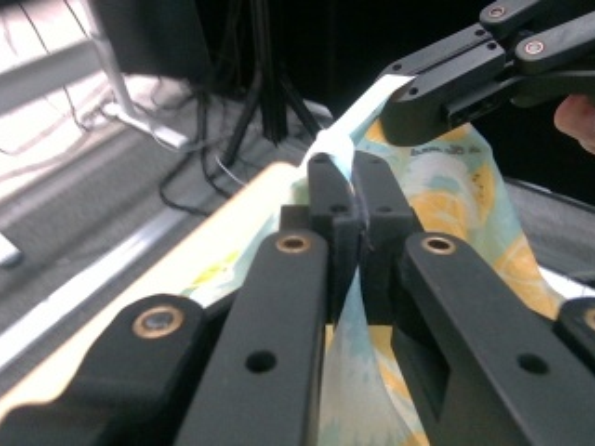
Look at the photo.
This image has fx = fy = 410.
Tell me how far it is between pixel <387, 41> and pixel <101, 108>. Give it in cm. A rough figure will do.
136 centimetres

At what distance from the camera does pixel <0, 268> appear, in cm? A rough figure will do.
134 centimetres

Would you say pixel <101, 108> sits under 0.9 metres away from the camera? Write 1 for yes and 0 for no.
0

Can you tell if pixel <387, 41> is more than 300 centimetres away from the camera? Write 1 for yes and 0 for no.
0

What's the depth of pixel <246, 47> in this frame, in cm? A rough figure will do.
173 centimetres

